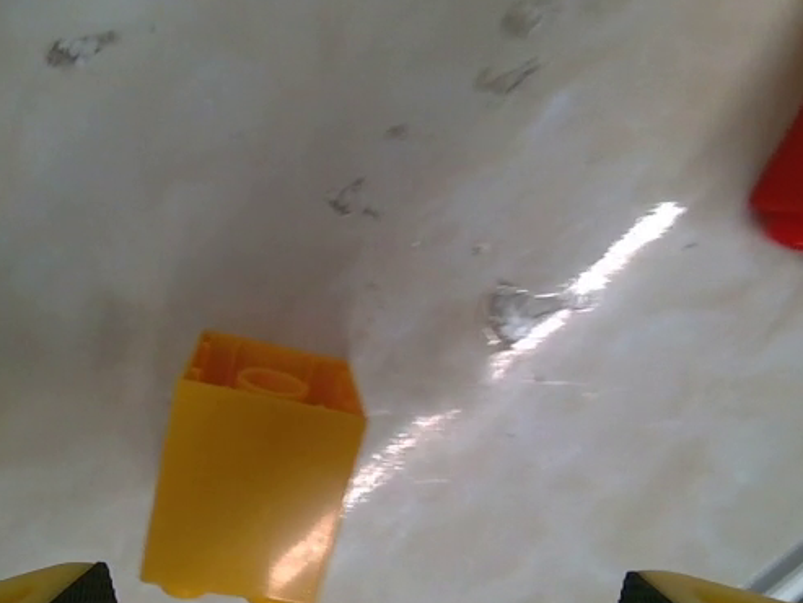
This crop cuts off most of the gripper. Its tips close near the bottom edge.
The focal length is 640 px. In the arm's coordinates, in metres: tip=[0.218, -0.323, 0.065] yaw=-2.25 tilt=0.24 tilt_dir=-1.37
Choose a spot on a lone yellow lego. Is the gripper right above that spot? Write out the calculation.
Lone yellow lego: pixel (254, 466)
Going straight down, the gripper lands at: (351, 533)
Offset right in the image ~ -0.016 m
Offset up in the image ~ 0.014 m
Image right, in the arm's axes = (cos(yaw), sin(yaw)) = (cos(-2.25), sin(-2.25)) = (-0.628, -0.778)
Image up, in the arm's axes = (-sin(yaw), cos(yaw)) = (0.778, -0.628)
Move = offset right * image right + offset up * image up = -0.016 * (-0.628, -0.778) + 0.014 * (0.778, -0.628) = (0.021, 0.004) m
Target = tip + move = (0.218, -0.323) + (0.021, 0.004) = (0.239, -0.319) m
Length of the move = sqrt(0.021**2 + 0.004**2) = 0.021 m
Lined up (within 0.02 m)? 0.021 >= 0.02, so no
